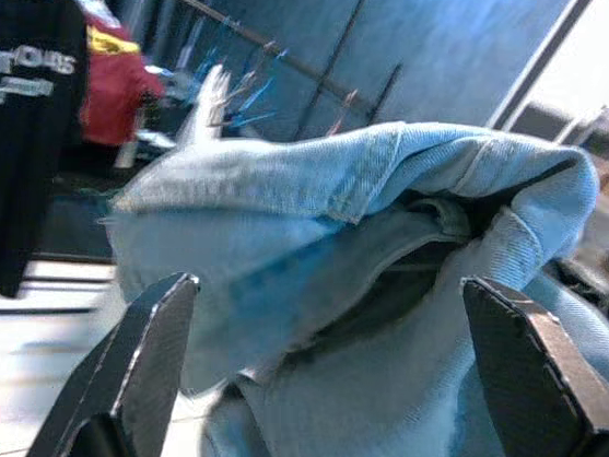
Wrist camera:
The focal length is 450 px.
The nearer to the camera, of the surface at (73, 61) and the surface at (75, 453), is the surface at (75, 453).
The nearer to the camera, of the surface at (565, 218) and the surface at (545, 342), is the surface at (545, 342).
The nearer to the camera, of the surface at (343, 221) and the surface at (518, 362), is the surface at (518, 362).
The depth of the surface at (88, 57) is 0.831 metres.
The segment joining the surface at (565, 218) and the surface at (343, 221) has a length of 0.070 metres.
